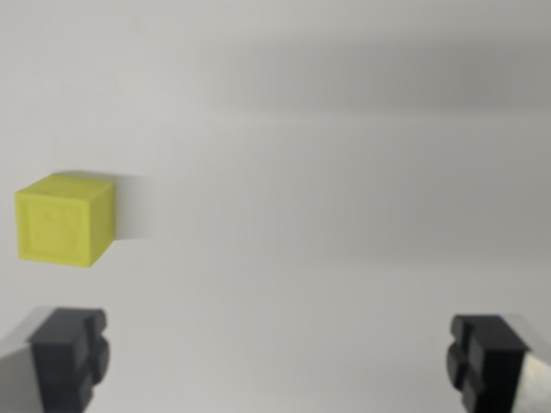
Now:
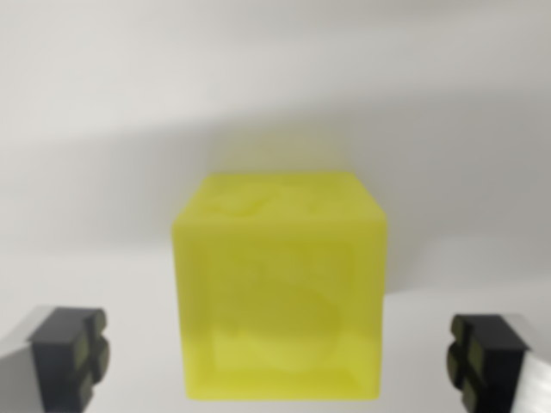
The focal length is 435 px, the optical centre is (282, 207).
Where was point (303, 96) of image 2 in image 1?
[92, 154]
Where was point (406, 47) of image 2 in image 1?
[134, 141]
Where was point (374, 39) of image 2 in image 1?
[121, 136]
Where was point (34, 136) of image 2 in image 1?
out of view
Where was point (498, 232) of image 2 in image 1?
[174, 221]
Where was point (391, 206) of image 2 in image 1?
[129, 204]
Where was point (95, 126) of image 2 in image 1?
[4, 153]
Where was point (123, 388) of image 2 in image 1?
[7, 270]
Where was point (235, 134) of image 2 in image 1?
[63, 165]
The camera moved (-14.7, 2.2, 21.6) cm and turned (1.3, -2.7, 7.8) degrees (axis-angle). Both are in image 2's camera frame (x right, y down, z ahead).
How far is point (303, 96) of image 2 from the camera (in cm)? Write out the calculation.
In image 1: (92, 154)
Lens distortion: small
Corrected for the turn = (92, 154) rotated by (-1.3, 2.7, -7.8) degrees = (112, 189)
Shift in x = 112 - 303 = -191 px
Pixels from centre = 112 - 282 = -170 px
Depth = (focal length * move right - pixels from centre * move ahead) / shift = (435 * (-14.7) - (-170) * 21.6) / (-191) = (-6394.5 - (-3672)) / (-191) = -2722.5 / (-191) = 14.3 cm
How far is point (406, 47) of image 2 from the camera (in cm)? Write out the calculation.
In image 1: (134, 141)
Lens distortion: small
Corrected for the turn = (134, 141) rotated by (-1.3, 2.7, -7.8) degrees = (150, 171)
Shift in x = 150 - 406 = -256 px
Pixels from centre = 150 - 282 = -132 px
Depth = (focal length * move right - pixels from centre * move ahead) / shift = (435 * (-14.7) - (-132) * 21.6) / (-256) = (-6394.5 - (-2851.2)) / (-256) = -3543.3 / (-256) = 13.8 cm
